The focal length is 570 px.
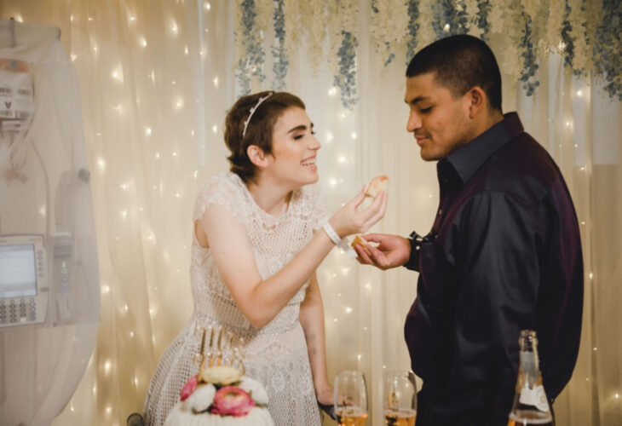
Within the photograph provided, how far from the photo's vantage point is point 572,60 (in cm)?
304

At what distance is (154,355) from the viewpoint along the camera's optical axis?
9.80ft

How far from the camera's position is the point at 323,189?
3.18 meters

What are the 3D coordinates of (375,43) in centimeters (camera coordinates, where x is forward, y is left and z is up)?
(312, -35, 92)

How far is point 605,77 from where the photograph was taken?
3043mm

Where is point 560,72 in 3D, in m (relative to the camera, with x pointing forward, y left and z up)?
(3.10, -1.35, 0.76)

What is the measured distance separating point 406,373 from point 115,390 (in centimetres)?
211

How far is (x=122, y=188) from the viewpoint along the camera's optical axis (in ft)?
9.39

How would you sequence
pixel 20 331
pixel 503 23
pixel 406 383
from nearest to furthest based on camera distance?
pixel 406 383 < pixel 20 331 < pixel 503 23

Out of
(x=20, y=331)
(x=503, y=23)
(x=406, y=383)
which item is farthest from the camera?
(x=503, y=23)

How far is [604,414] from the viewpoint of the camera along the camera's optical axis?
3.07 meters

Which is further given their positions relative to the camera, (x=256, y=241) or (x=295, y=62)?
(x=295, y=62)

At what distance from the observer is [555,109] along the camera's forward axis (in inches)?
122

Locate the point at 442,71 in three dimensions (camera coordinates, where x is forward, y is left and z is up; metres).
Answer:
(1.67, -0.38, 0.41)

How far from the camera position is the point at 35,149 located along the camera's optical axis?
6.66ft

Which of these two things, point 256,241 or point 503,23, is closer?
point 256,241

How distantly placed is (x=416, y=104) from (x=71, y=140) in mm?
1261

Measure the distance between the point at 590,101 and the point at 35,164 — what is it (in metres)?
2.73

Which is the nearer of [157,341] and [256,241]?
[256,241]

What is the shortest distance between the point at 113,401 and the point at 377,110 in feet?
6.69

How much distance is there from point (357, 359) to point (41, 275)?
5.91 feet

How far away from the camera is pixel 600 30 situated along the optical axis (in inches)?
119

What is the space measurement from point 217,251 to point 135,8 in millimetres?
1704
